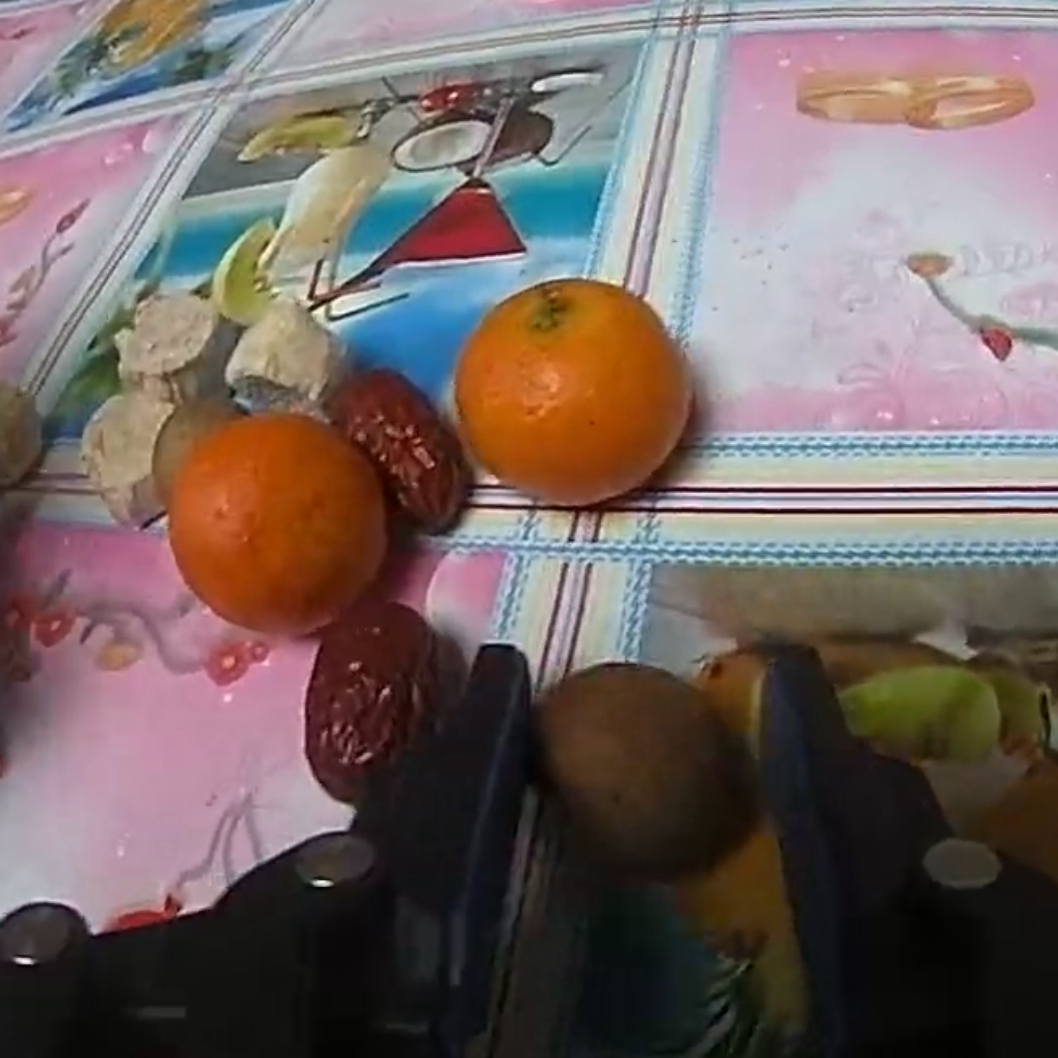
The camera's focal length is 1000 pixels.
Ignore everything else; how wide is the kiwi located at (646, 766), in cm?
2.1 cm
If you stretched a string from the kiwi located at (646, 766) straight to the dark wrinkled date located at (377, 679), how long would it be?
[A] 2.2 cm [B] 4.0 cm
[B] 4.0 cm
